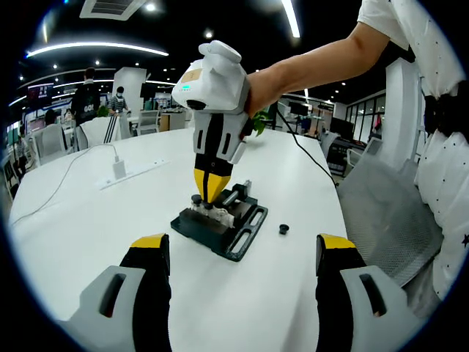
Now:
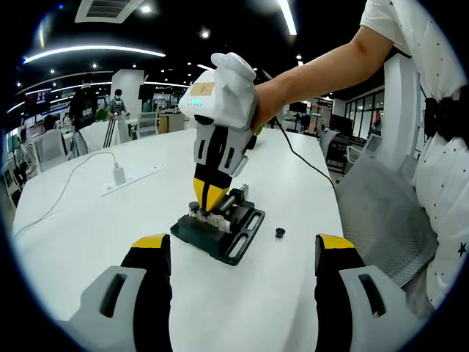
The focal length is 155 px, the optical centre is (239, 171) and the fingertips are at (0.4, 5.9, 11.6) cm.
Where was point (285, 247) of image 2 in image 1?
[289, 244]
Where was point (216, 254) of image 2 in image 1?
[218, 249]
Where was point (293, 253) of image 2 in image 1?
[296, 251]
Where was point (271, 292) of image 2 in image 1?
[275, 290]
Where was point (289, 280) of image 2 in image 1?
[294, 277]
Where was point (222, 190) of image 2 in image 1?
[221, 178]
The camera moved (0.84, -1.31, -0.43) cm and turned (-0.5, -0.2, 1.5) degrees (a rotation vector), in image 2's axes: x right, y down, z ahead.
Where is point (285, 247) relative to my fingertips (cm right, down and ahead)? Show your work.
In image 1: (289, 244)
Lens distortion: too large to triangulate
Estimated depth ≈ 24.2 cm
Right of the camera ≈ 8.1 cm
Down from the camera ≈ 13.4 cm
From the fingertips = (right, down, depth) - fingertips = (8.1, 13.4, 24.2) - (0.4, 5.9, 11.6) = (7.7, 7.5, 12.6) cm
If I closed now, would that point be between the fingertips? no
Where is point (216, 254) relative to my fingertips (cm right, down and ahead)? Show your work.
In image 1: (218, 249)
Lens distortion: too large to triangulate
Estimated depth ≈ 20.8 cm
Right of the camera ≈ -3.5 cm
Down from the camera ≈ 12.5 cm
From the fingertips = (right, down, depth) - fingertips = (-3.5, 12.5, 20.8) - (0.4, 5.9, 11.6) = (-3.9, 6.6, 9.2) cm
If I closed now, would that point be between the fingertips? no
